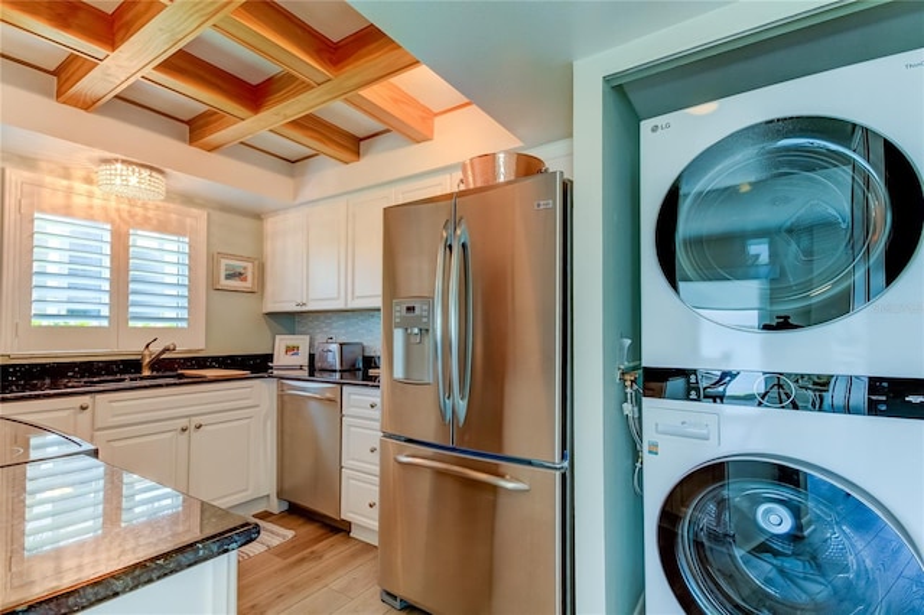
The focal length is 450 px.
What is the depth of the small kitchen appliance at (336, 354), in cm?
323.0
